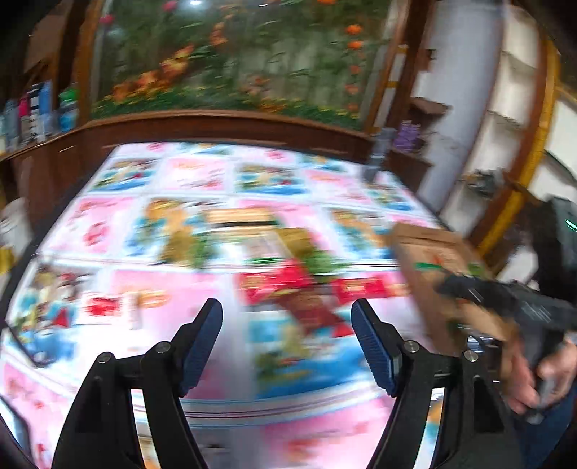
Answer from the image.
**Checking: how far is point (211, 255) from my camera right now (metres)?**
Point (211, 255) sits about 0.238 m away.

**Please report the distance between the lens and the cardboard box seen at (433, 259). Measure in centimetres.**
It's 32.2 cm away.

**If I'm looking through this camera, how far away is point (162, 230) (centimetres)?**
It's 25.0 cm away.

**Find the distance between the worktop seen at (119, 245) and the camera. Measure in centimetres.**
Its depth is about 21.4 cm.

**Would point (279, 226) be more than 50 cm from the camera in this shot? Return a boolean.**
False

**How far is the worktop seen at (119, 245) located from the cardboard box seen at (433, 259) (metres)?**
The distance is about 0.469 m.

